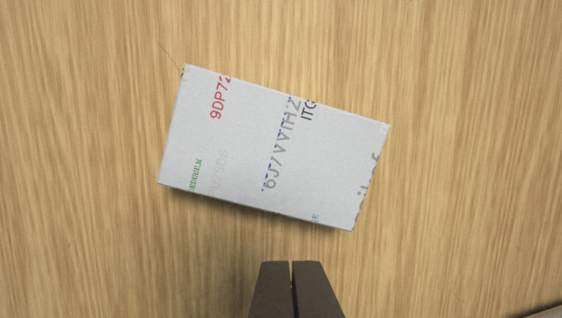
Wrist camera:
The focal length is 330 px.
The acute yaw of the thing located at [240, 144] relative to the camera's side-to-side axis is 17 deg.
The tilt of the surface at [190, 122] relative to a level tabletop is 0 deg.
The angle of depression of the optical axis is 76 deg.
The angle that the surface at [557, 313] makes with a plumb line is 24 deg.
